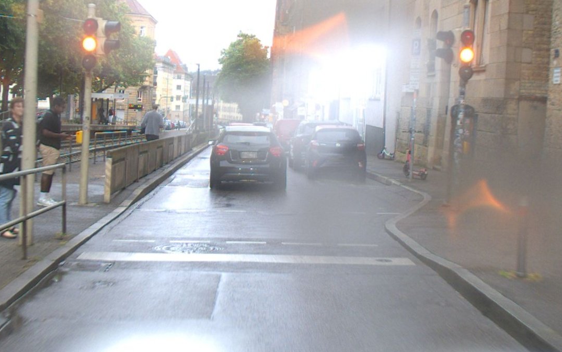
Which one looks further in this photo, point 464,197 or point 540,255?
point 464,197

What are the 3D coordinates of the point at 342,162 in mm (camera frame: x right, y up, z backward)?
(1713, 378, -23786)

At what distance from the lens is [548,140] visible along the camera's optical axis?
17871 millimetres

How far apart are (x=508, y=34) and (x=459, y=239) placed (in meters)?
12.2

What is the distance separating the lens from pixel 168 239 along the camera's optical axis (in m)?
9.81

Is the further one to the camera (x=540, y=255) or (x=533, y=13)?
(x=533, y=13)

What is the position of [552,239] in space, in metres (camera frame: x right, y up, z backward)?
(3.11, -0.68, -9.79)

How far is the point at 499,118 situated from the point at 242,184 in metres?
6.69

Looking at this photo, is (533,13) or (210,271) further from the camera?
(533,13)

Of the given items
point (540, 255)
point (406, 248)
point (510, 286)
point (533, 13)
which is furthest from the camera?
point (533, 13)

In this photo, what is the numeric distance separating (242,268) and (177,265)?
64 cm

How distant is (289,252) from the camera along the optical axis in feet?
29.8

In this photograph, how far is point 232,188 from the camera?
18.6 metres

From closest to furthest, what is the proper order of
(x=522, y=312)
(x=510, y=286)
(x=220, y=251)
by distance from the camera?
(x=522, y=312)
(x=510, y=286)
(x=220, y=251)

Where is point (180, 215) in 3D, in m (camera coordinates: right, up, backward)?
(-1.52, -0.55, -12.73)

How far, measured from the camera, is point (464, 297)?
719cm

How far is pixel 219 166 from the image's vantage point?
60.7 ft

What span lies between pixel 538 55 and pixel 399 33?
52.4 ft

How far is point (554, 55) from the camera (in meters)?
17.7

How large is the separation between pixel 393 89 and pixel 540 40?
52.3 ft

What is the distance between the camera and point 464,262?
8046mm

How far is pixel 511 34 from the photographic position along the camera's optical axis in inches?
817

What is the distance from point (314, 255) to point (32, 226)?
10.3 feet
